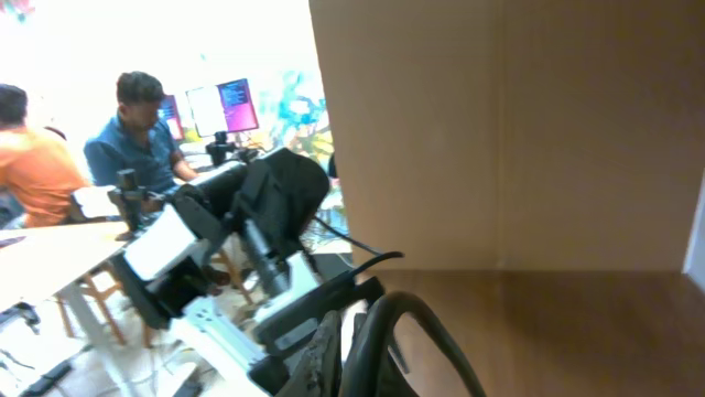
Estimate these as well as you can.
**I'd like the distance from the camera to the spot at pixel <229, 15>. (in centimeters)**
I'd say 196.9 cm.

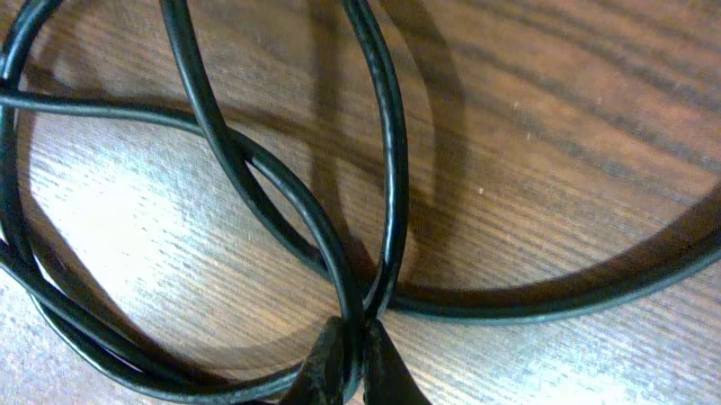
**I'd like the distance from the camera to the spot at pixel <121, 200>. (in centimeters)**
I'd say 12.0 cm.

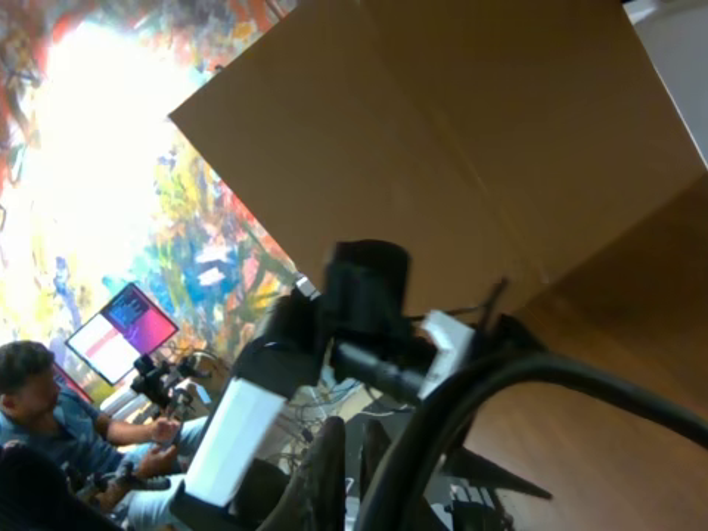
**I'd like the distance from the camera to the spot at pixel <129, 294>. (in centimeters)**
I'd say 205.0 cm.

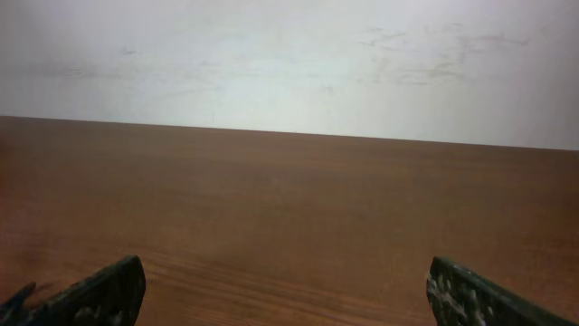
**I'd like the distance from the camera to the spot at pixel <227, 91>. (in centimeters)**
I'd say 64.5 cm.

